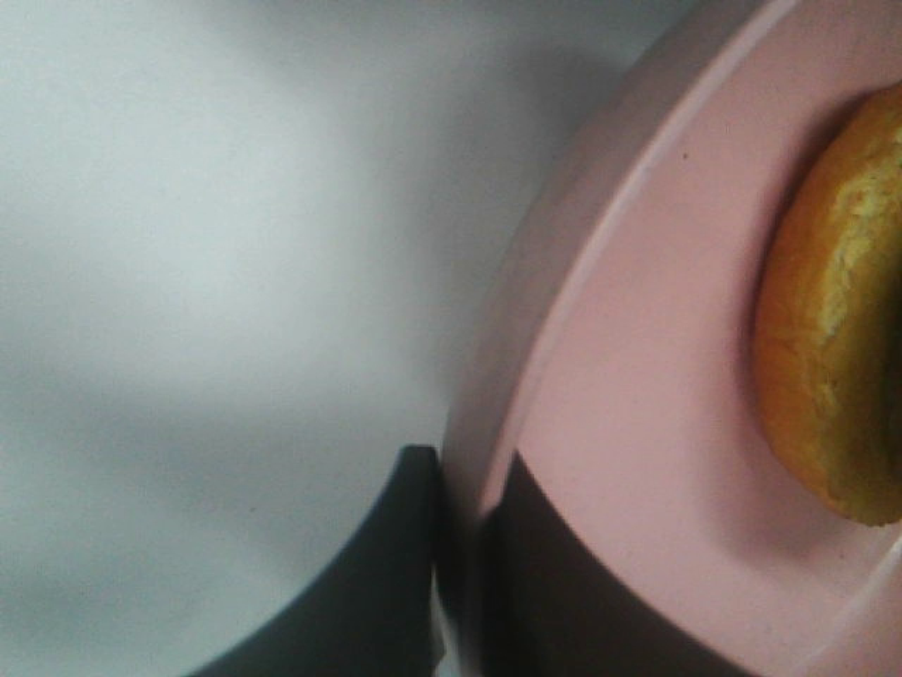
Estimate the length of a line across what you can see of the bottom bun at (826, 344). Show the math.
True size ≈ 7.4 cm
Opposite edges: (826, 147), (826, 504)
Apparent size = 504 - 147 = 357 px
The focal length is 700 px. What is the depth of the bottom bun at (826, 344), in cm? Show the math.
Depth = focal length × true size / apparent size = 700 × 7.4 / 357 = 14.5 cm
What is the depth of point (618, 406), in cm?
13.6
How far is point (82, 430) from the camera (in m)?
0.185
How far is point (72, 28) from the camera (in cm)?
15.9
